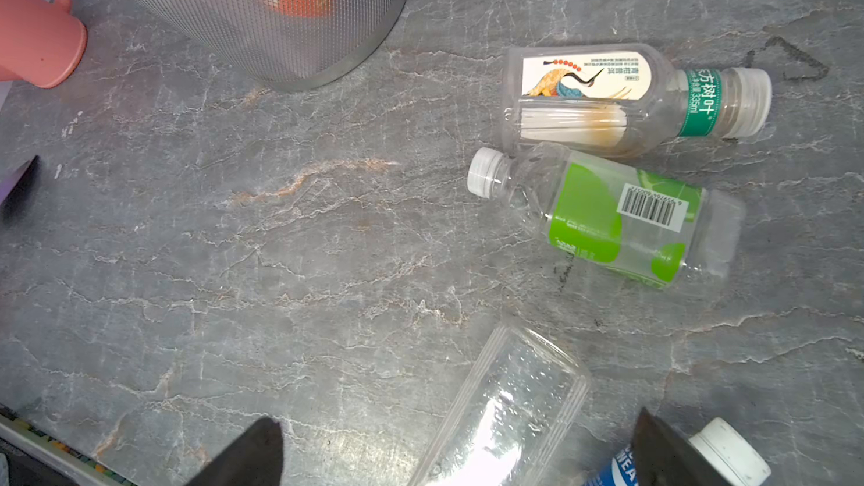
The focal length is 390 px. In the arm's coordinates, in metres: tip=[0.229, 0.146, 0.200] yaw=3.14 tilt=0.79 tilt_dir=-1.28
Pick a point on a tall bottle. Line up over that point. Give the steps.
Tall bottle: at (646, 224)
Going straight down, the gripper lands at: (529, 371)
Error right in the image ≈ 0.075 m
Error up in the image ≈ 0.077 m
Image right, in the arm's axes = (cos(yaw), sin(yaw)) = (cos(3.14), sin(3.14)) = (-1.000, 0.002)
Image up, in the arm's axes = (-sin(yaw), cos(yaw)) = (-0.002, -1.000)
Move = error right * image right + error up * image up = 0.075 * (-1.000, 0.002) + 0.077 * (-0.002, -1.000) = (-0.075, -0.077) m
Target = tip + move = (0.229, 0.146) + (-0.075, -0.077) = (0.154, 0.069) m
Distance to move = sqrt((-0.075)^2 + (-0.077)^2) = 0.107 m
Already lined up (within 0.02 m)? 0.107 >= 0.02, so no
